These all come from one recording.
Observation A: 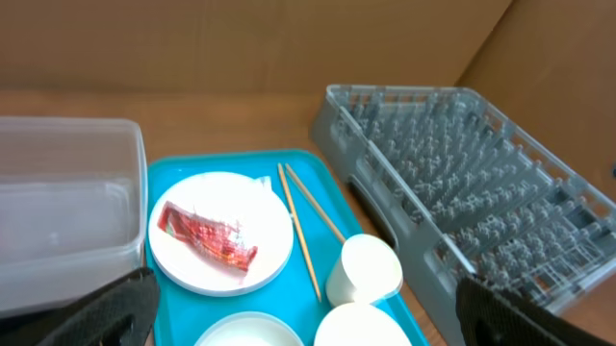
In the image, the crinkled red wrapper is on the left.
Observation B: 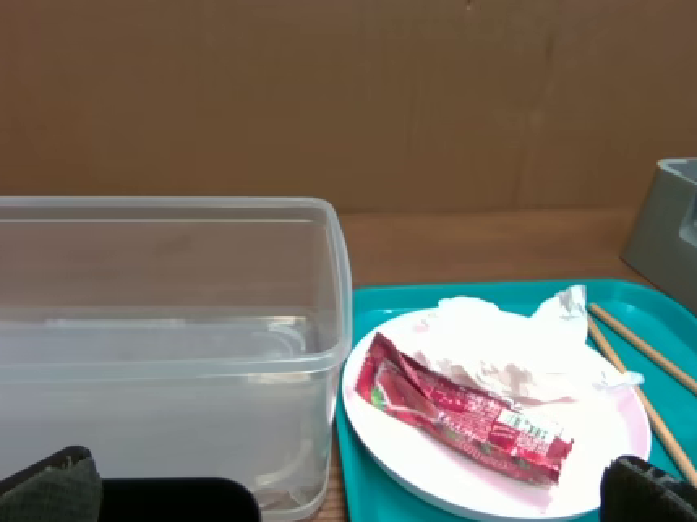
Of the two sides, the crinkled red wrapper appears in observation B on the right.
